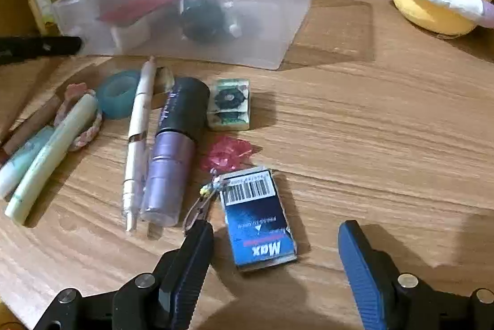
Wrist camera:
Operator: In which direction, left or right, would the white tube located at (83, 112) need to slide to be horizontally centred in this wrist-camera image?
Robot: right
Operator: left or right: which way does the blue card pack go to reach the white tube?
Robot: left
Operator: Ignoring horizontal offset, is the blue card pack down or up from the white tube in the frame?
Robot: down
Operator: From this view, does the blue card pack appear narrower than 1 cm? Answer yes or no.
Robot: no
